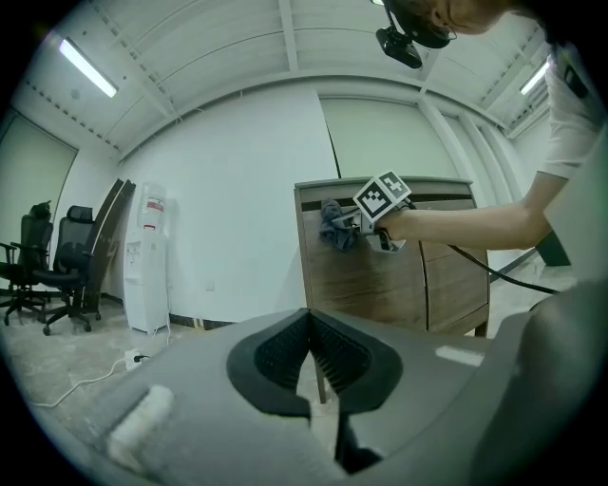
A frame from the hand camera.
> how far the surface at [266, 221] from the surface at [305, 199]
Around 0.615 metres.
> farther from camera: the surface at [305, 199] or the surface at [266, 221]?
The surface at [266, 221].
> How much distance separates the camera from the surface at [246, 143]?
Around 1.095 metres.
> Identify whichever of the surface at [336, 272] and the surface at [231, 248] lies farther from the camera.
The surface at [231, 248].
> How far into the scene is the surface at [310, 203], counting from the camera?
Around 0.420 metres.
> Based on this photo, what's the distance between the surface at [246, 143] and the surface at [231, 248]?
Around 0.937 metres.
